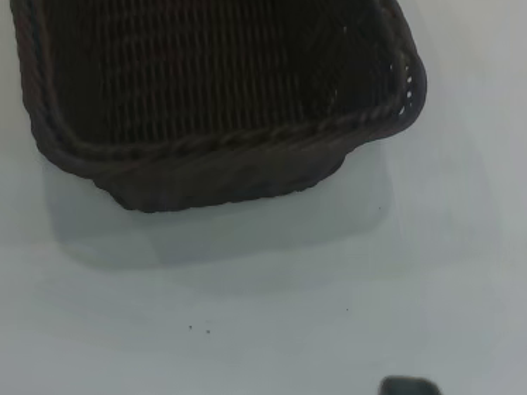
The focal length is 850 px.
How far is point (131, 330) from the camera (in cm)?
45.1
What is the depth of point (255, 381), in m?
0.44
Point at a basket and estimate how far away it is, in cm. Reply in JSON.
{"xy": [216, 43], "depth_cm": 54.8}
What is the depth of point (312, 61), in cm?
51.7
